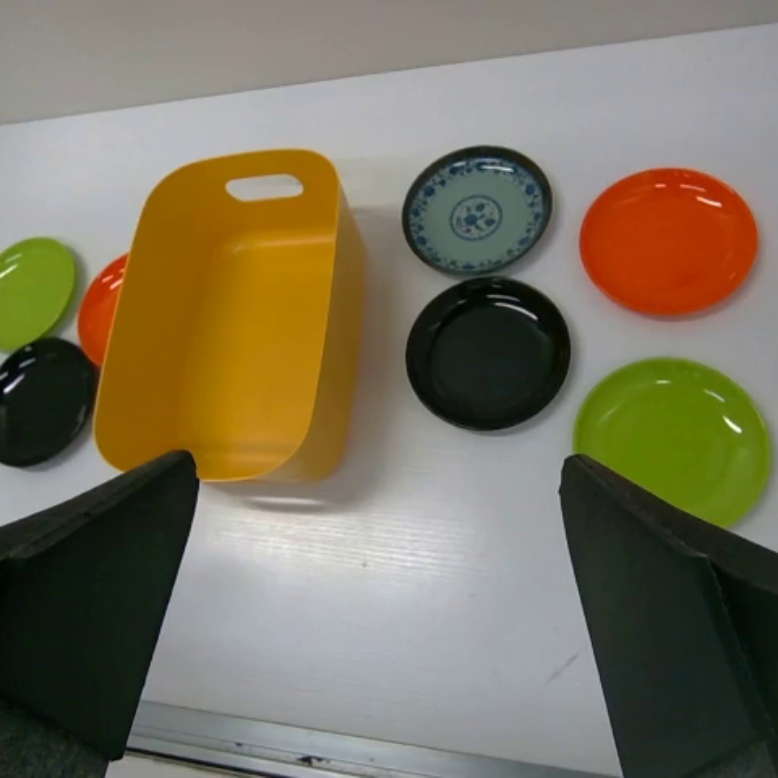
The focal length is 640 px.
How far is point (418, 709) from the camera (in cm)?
51.5
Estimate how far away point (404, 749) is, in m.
0.508
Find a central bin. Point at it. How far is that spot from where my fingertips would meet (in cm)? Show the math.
Where the fingertips would meet: at (375, 466), depth ~ 14.9 cm
Central bin: at (232, 316), depth ~ 68.2 cm
Ahead = object depth - fingertip depth = 68.2 - 14.9 = 53.3 cm
Right of the fingertips ~ -17.4 cm
Down from the fingertips ~ -9.2 cm
Total distance = sqrt(ahead**2 + right**2 + down**2) = sqrt(53.3**2 + (-17.4)**2 + (-9.2)**2) = 56.8 cm
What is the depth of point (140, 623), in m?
0.118
